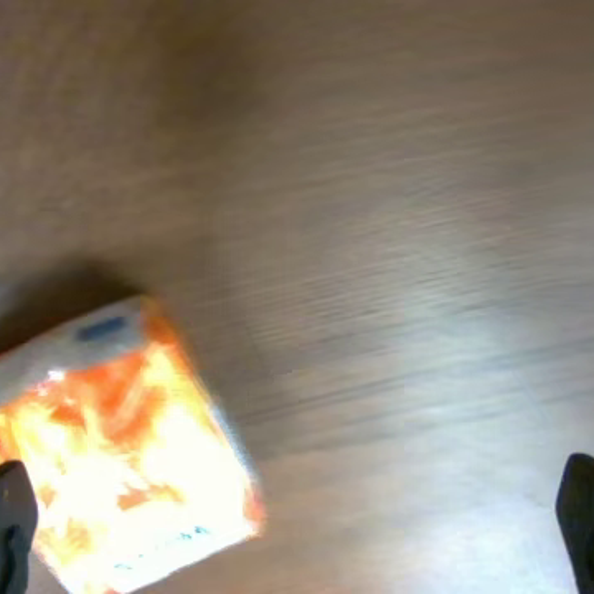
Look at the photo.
> In 3D, how far are the fingertips from the packet at pixel [88, 405]? Roughly is fine.
The packet at pixel [88, 405] is located 5 cm from the end effector's fingertips.
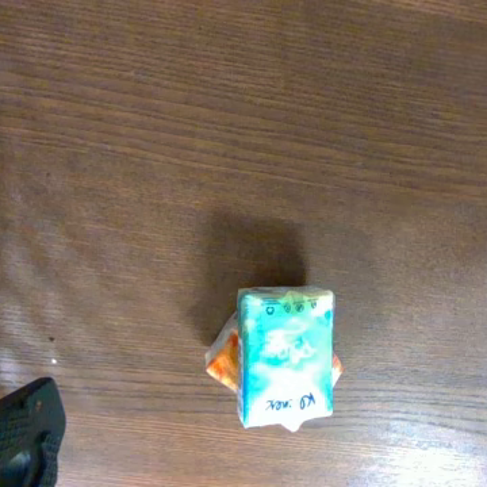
> In 3D, how far are the fingertips from the teal packet at pixel [286, 313]? Roughly is fine.
The teal packet at pixel [286, 313] is located 14 cm from the end effector's fingertips.
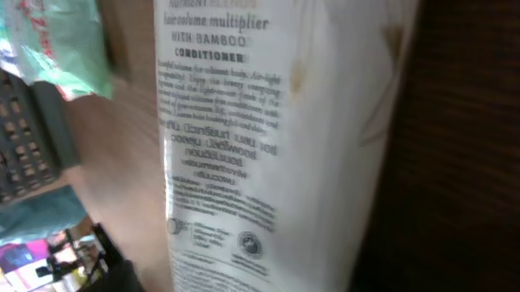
> In 3D, how far are the fingertips from the green wipes pack at pixel [46, 27]? Roughly is fine.
The green wipes pack at pixel [46, 27] is located 19 cm from the end effector's fingertips.
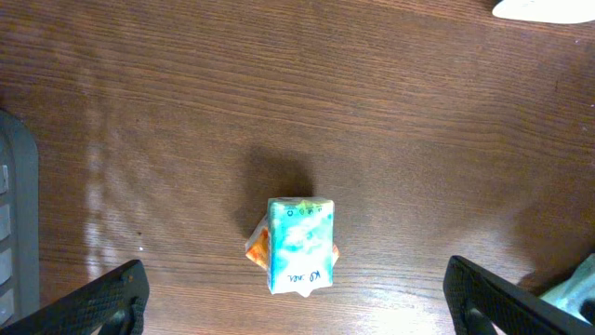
> In 3D, how far are the fingertips from the teal packet at pixel [300, 215]? Roughly is fine.
The teal packet at pixel [300, 215] is located 14 cm from the end effector's fingertips.
